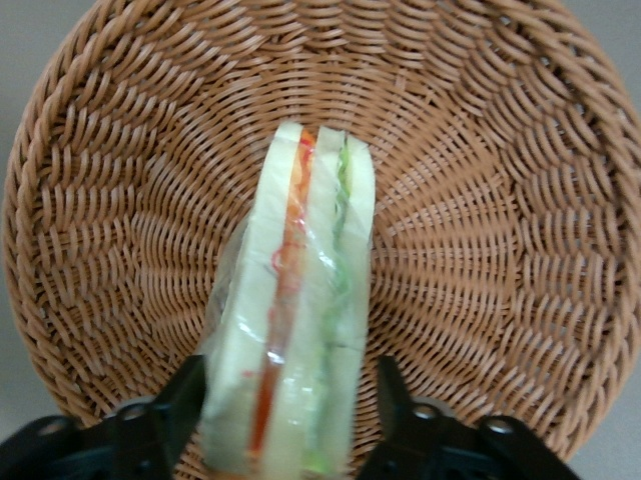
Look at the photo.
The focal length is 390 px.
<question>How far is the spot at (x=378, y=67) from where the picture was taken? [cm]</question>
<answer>19.5 centimeters</answer>
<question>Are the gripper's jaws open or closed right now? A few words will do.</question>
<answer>Open, jaws apart</answer>
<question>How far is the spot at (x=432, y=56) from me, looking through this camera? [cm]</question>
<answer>18.3 centimeters</answer>
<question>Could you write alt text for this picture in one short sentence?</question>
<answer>A wrapped sandwich lies in a round wicker basket, with two black gripper jaws at the bottom of the view.</answer>
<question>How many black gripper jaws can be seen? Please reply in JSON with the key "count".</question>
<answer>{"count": 2}</answer>
